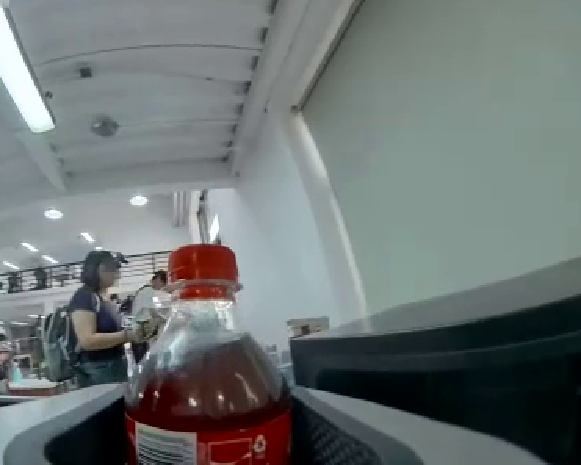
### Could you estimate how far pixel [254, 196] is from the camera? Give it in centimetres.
Around 237.6 cm.

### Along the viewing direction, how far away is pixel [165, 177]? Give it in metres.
2.354 m from the camera.

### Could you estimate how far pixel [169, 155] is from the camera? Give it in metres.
Approximately 2.314 m.

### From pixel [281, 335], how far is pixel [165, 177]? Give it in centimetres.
Roughly 206.4 cm.

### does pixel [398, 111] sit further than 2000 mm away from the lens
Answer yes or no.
No.

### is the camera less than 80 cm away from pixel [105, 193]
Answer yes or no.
No.

